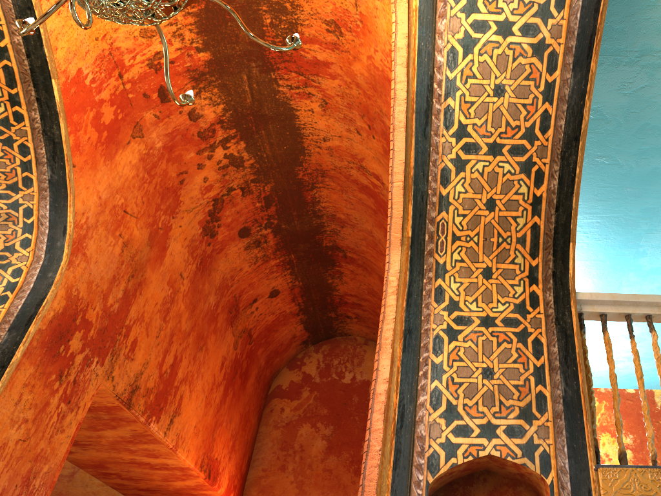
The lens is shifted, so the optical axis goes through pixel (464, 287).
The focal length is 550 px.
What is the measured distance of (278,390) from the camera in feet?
25.3

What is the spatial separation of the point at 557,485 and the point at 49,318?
3.12m

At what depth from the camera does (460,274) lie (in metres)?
3.55

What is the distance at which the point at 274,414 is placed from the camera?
24.6ft

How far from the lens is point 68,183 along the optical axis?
11.3 ft

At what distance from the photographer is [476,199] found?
3.55 m

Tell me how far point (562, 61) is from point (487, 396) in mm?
2023

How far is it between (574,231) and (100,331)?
10.8 ft

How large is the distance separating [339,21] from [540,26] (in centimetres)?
179

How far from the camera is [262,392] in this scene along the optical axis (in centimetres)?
741

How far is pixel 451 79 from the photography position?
3317 millimetres

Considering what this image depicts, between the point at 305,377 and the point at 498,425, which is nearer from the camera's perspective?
the point at 498,425

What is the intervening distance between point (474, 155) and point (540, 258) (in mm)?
795

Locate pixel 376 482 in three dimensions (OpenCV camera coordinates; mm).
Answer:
(-425, 988, 2792)

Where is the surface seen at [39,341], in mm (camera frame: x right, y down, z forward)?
(-2468, 314, 3207)

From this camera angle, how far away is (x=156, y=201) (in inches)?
174

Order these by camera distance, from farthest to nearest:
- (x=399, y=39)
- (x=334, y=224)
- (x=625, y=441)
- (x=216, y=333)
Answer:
(x=625, y=441)
(x=334, y=224)
(x=216, y=333)
(x=399, y=39)

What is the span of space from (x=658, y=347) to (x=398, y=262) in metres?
1.74

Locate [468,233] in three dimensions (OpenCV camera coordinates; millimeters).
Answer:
(32, -350, 3573)

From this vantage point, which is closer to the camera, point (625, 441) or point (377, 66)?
point (377, 66)

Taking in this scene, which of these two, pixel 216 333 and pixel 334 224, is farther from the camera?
pixel 334 224

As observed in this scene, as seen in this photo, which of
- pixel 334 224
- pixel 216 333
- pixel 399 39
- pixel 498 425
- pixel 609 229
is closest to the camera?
pixel 498 425

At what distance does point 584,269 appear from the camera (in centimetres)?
559
